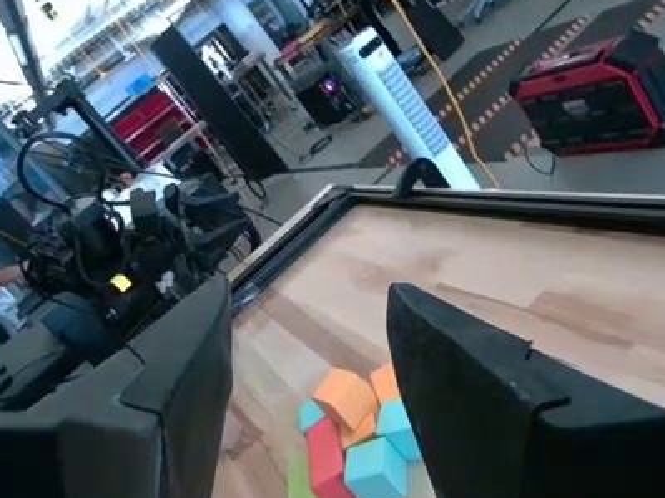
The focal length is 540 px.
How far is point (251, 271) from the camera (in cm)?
84.8
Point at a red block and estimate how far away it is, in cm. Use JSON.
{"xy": [321, 442], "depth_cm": 40.4}
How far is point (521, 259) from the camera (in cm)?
47.8
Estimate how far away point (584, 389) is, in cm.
6.3
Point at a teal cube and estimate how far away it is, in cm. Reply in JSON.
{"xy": [394, 425], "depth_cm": 36.8}
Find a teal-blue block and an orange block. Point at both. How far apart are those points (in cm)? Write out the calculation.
Teal-blue block: pixel (376, 467), depth ≈ 35.0 cm
Orange block: pixel (343, 395), depth ≈ 38.8 cm
Offset in the image plane ≈ 3.7 cm
Depth offset = 38.8 - 35.0 = 3.8 cm
Distance = √(offset in the image plane² + depth offset²) = √(3.7² + 3.8²) = 5.3 cm
